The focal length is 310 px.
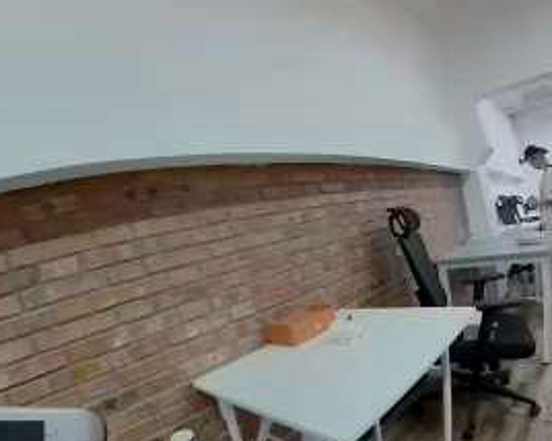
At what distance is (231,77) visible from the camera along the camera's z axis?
113.6cm

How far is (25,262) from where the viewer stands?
0.666m

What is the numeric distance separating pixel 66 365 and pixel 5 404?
201 millimetres

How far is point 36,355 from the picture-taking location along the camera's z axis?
606 millimetres

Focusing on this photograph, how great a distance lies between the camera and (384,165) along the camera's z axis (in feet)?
6.679

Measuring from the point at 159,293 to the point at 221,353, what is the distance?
0.982 feet

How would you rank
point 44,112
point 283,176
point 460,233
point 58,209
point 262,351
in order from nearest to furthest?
point 44,112
point 58,209
point 262,351
point 283,176
point 460,233

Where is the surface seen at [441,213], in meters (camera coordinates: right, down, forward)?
(1.386, -0.111, 2.612)

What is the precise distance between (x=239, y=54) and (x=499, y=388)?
198.9 cm

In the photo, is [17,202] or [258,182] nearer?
[17,202]

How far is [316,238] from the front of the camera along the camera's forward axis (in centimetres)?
143.4

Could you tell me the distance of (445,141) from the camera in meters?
2.633

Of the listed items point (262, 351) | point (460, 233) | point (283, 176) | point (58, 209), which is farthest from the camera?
point (460, 233)

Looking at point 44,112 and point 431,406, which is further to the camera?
point 431,406

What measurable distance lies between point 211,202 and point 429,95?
2388mm

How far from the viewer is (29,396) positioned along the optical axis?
55.6 cm

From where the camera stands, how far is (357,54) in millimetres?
1888

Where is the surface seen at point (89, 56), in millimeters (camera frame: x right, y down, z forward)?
(-498, -502, 800)

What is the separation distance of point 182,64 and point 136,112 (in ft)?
0.876

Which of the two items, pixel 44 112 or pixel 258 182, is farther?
pixel 258 182

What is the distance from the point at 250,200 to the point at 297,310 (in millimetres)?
478

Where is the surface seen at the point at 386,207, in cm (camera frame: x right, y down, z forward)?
(66.6, -9.6, 194.6)

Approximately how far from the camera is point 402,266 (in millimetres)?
1938
